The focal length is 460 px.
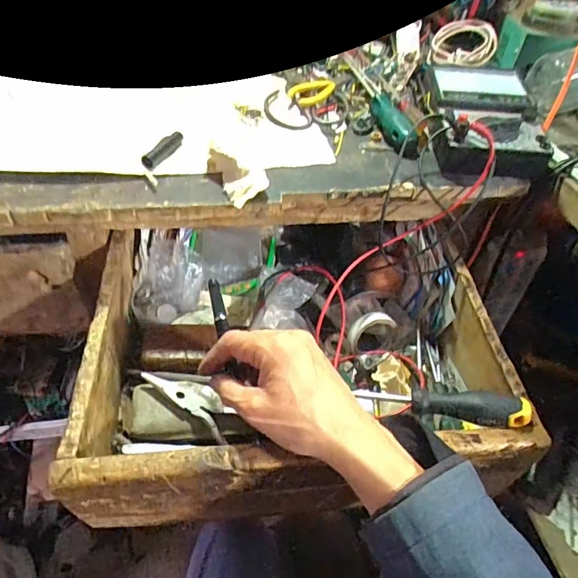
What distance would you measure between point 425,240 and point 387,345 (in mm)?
133

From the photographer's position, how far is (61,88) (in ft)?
1.877

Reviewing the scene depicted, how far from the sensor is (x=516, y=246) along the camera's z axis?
1.817 ft

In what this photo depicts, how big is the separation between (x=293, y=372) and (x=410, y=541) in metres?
0.131

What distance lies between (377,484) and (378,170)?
0.315 m

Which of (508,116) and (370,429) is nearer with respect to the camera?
(370,429)

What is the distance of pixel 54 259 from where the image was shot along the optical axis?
48.3 centimetres

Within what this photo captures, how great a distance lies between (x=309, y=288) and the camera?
571 mm

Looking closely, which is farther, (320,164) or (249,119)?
(249,119)

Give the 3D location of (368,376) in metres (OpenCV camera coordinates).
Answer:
(0.087, 0.096, 0.502)

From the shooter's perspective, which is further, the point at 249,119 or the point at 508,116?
the point at 249,119

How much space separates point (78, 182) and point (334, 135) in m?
0.280

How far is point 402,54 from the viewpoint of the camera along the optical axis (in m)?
0.616

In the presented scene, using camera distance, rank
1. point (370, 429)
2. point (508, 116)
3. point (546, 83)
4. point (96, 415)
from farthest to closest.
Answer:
1. point (546, 83)
2. point (508, 116)
3. point (96, 415)
4. point (370, 429)

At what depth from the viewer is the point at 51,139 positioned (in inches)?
19.07

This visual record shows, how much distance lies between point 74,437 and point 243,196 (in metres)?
0.248

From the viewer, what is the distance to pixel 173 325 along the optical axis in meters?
0.503

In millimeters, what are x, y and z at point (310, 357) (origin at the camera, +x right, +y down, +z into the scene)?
(16, 52, 345)

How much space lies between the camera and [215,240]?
1.910 feet

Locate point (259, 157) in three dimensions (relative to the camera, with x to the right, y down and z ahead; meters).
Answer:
(-0.032, -0.140, 0.486)

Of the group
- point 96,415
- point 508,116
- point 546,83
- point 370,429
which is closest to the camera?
point 370,429

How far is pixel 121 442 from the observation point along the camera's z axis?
44.1 centimetres

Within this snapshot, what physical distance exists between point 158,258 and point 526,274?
47.0cm
